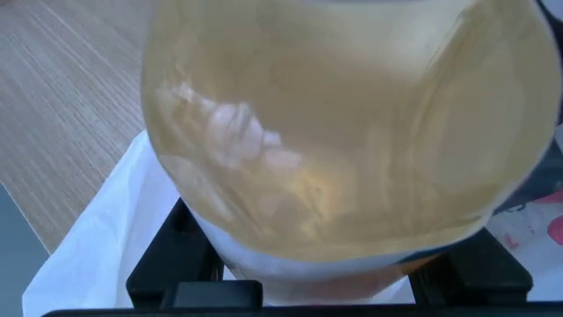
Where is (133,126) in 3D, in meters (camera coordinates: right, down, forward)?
(-0.133, -0.028, 0.255)

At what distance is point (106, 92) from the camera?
0.914 feet

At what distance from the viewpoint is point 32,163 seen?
243 millimetres

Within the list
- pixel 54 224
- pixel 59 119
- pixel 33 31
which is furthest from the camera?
pixel 33 31

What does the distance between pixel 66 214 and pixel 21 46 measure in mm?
238

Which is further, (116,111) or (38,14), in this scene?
(38,14)

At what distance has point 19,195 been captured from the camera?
0.750ft

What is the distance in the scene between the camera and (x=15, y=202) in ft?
0.742

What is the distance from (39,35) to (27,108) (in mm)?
116

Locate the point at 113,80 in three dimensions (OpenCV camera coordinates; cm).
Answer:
(-17.0, -7.7, 28.6)

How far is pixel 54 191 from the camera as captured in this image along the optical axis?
22.9cm

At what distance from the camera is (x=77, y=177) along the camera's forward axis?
234mm

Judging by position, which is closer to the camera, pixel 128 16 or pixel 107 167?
pixel 107 167

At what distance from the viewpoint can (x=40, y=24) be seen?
13.49 inches

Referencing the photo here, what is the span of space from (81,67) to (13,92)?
0.221 ft

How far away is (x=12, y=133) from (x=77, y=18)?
168mm

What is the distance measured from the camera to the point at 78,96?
10.97 inches
